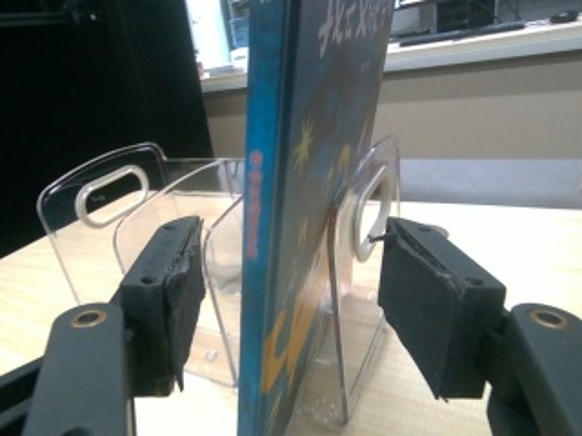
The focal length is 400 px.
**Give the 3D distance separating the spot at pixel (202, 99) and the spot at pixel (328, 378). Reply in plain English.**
Roughly 160.7 centimeters in a straight line.

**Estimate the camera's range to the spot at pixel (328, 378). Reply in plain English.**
I'd estimate 27.6 centimeters.

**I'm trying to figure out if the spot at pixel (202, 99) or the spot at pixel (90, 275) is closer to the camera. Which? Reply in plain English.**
The spot at pixel (90, 275) is closer.

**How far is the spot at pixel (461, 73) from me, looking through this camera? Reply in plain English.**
Roughly 141.2 centimeters.

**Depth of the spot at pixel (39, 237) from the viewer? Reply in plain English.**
The camera is 132.9 centimeters from the spot at pixel (39, 237).

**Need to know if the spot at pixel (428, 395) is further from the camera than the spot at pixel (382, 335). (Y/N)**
N.

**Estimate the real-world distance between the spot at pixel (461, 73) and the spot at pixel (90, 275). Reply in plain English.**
Around 143.4 centimeters, point to point.

